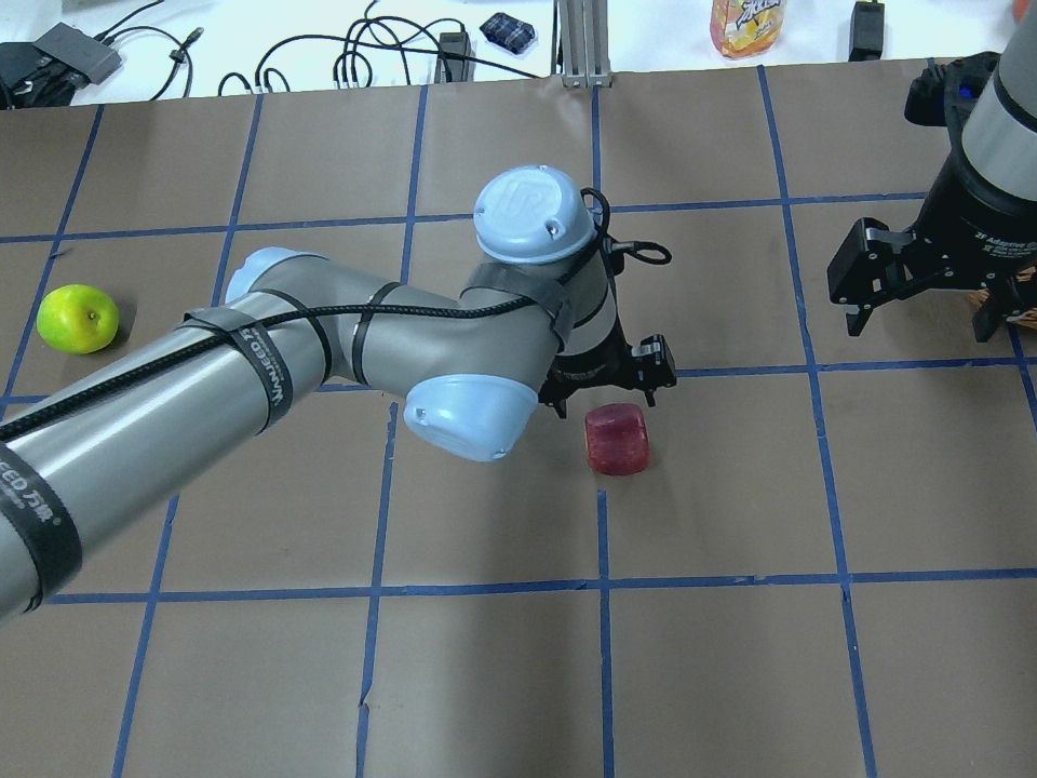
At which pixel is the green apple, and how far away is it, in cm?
(77, 320), 87.4 cm
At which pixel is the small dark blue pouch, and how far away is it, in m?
(514, 35), 1.202 m
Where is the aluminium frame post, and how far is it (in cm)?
(582, 25), 97.2 cm
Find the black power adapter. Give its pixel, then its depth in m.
(866, 19), 1.174 m
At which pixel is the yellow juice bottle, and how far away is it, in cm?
(739, 28), 113.9 cm
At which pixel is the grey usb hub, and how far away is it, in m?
(85, 54), 1.226 m
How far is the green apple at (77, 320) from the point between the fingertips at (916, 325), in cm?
89.1
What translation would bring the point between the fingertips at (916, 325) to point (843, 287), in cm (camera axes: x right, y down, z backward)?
-7.3, -2.1, 5.3
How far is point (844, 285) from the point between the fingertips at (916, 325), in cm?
9.4
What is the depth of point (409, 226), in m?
0.987
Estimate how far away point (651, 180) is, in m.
0.994
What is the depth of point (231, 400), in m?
0.408
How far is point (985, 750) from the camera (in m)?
0.704
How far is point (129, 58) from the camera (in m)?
1.257
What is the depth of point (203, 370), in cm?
40.2
